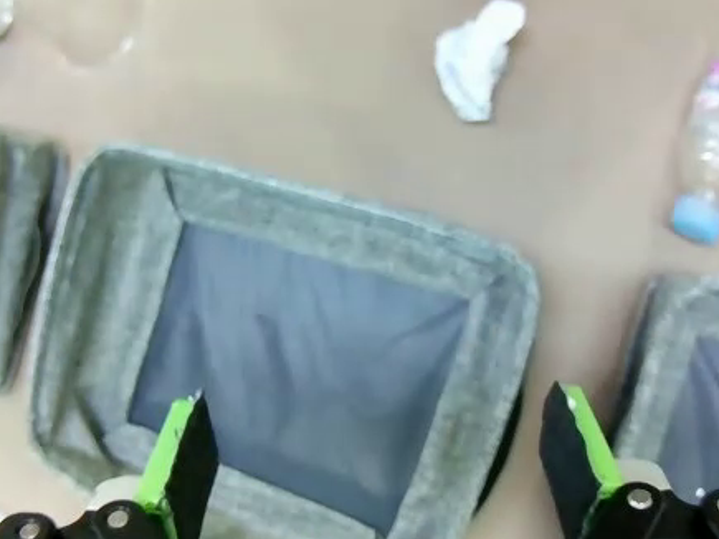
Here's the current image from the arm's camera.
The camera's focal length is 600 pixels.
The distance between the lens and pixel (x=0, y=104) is 19.0 inches.
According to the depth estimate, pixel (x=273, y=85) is 16.0 inches from the camera.
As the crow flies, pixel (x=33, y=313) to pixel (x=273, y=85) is 10.6 inches.
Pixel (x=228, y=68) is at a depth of 16.4 inches.
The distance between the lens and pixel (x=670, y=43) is 13.3 inches.
